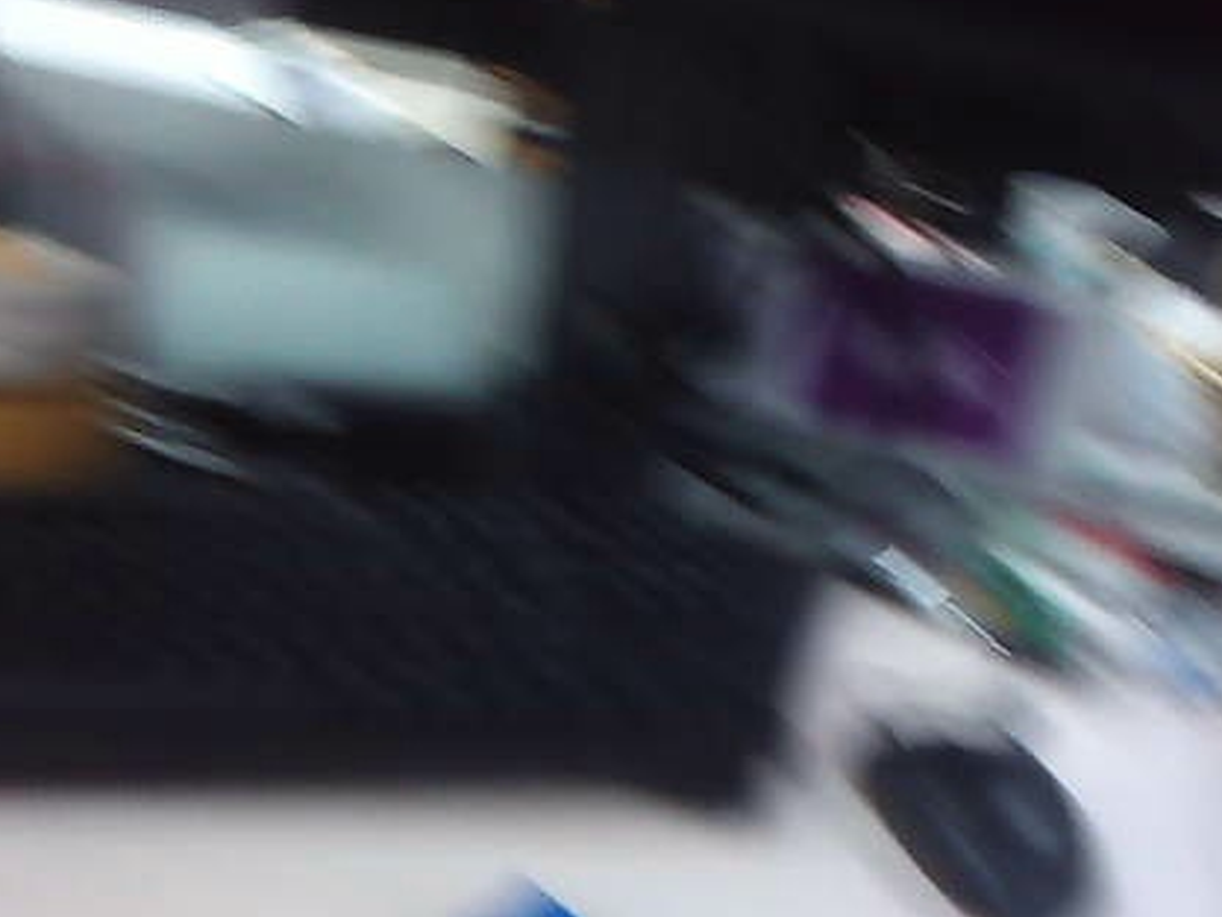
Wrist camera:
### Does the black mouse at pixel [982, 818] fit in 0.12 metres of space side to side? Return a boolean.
true

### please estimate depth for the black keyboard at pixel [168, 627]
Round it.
It's roughly 0.47 metres from the lens.

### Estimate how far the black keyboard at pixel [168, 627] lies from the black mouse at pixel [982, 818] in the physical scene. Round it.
Estimated: 0.29 metres.

